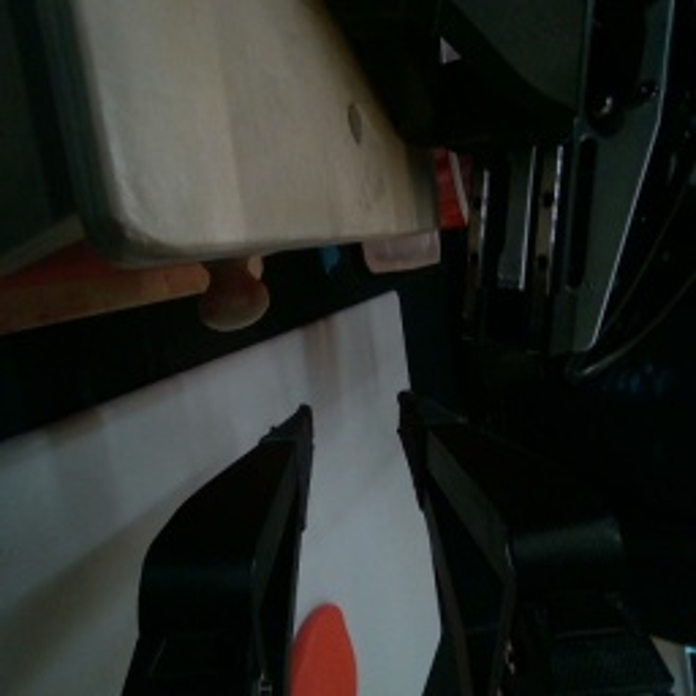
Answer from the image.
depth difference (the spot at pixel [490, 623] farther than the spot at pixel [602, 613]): 3.1 centimeters
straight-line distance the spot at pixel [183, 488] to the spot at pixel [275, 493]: 10.5 centimeters
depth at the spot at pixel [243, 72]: 7.6 centimeters
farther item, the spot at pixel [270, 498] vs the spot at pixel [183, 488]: The spot at pixel [183, 488]
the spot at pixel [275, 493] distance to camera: 9.0 centimeters
